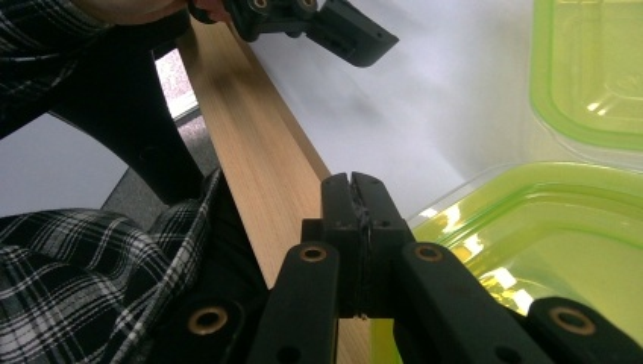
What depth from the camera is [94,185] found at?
100.9cm

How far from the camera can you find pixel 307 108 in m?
0.209

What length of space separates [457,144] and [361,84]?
7.1cm

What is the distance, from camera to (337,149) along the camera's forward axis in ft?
0.627

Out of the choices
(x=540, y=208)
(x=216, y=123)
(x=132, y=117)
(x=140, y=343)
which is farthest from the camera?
(x=132, y=117)

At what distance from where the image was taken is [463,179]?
0.167 meters

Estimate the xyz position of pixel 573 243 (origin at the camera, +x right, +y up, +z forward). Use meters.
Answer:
(0.110, -0.027, 0.142)

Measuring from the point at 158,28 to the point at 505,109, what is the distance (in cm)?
27.0

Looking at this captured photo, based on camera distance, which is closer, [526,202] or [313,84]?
[526,202]

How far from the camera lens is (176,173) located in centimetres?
38.1

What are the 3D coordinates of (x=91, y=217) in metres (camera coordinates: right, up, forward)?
(-0.188, -0.030, 0.269)

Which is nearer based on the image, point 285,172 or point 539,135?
point 539,135

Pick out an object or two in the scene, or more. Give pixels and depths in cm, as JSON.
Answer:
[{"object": "plaid sleeve", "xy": [91, 257], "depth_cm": 24.1}]

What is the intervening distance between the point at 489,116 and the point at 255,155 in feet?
0.475

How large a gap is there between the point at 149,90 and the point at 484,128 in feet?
0.984

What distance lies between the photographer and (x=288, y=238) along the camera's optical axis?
191 mm

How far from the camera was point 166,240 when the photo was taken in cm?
24.8

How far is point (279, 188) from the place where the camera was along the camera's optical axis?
8.19 inches
